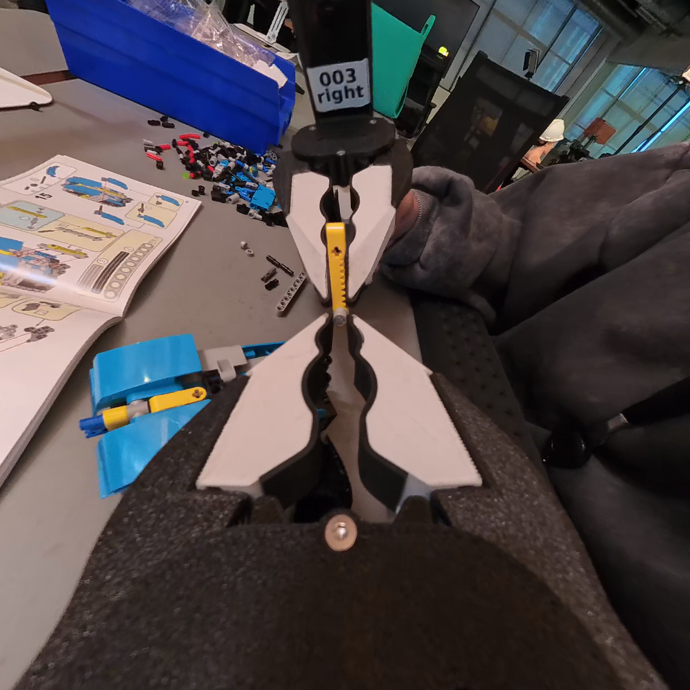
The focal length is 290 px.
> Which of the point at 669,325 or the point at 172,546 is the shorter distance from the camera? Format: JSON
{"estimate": "point at 172,546"}
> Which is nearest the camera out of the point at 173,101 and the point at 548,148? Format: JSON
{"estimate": "point at 173,101"}
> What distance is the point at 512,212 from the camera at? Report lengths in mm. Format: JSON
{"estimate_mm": 337}
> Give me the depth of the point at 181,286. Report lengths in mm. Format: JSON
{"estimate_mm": 244}
